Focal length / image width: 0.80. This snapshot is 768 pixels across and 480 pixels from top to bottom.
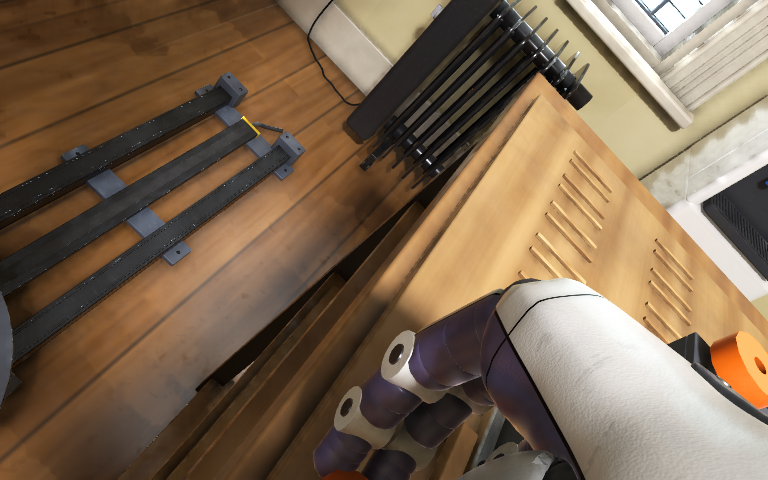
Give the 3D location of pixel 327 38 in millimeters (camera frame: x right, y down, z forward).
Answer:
(-180, -641, 1957)

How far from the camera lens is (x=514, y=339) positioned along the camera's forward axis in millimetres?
123

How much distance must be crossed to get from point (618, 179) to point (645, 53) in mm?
1212

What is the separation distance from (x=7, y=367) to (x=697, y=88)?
1.608m

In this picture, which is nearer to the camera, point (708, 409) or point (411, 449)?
point (708, 409)

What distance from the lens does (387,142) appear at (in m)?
1.814

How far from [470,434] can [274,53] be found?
1.713m

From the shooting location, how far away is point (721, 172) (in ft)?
4.517

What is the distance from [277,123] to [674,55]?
3.459ft

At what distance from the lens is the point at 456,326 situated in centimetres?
15.4

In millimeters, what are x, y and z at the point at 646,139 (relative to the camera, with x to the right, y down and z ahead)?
(733, -281, 1720)

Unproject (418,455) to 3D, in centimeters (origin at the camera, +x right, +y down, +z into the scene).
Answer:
(1.1, 6.7, 19.2)

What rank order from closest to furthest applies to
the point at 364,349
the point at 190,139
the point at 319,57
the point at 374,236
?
the point at 364,349, the point at 374,236, the point at 190,139, the point at 319,57

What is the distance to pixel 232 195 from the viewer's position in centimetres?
139.7

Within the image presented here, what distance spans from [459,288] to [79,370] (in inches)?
36.06

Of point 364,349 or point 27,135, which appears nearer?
point 364,349

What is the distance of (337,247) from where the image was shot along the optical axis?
5.160 feet

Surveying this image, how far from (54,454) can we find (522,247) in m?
0.883

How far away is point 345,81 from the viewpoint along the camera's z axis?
1.980 m

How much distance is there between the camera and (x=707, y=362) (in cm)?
23.0

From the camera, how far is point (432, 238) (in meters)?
0.379

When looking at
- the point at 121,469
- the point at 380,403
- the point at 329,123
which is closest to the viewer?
the point at 380,403
